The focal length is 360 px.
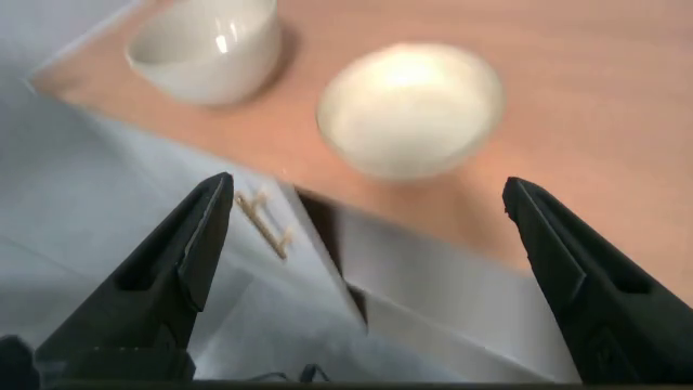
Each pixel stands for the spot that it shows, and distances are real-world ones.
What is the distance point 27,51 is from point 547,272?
0.685 m

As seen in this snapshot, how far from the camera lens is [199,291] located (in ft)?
0.303

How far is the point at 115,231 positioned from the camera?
696 mm

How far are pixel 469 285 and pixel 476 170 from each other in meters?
0.351

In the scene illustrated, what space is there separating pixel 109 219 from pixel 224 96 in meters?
0.511

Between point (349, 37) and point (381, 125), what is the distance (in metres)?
0.136

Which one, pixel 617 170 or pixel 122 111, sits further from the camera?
pixel 122 111

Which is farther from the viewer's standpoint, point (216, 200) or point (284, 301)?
point (284, 301)

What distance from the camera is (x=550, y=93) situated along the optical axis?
0.885 feet

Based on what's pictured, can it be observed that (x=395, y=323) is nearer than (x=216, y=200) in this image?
No

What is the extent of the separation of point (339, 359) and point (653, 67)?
0.878 m

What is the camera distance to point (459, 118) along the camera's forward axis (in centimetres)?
27.4

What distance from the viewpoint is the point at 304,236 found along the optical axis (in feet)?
1.524

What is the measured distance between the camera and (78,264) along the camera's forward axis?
0.656 m

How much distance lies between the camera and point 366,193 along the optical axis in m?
0.258

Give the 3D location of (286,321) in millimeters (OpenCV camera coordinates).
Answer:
(-163, 365, 1014)

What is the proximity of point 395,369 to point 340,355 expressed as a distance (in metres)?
0.147

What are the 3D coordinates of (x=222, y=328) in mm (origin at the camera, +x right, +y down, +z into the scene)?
(-360, 404, 1056)

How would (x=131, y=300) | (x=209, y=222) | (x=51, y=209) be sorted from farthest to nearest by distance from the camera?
1. (x=51, y=209)
2. (x=209, y=222)
3. (x=131, y=300)

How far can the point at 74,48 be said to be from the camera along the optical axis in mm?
518

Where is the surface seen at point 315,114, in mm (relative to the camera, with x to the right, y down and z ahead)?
(-25, -69, 313)

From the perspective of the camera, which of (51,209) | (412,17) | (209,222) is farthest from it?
(51,209)

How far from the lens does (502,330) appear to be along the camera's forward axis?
49.7 cm
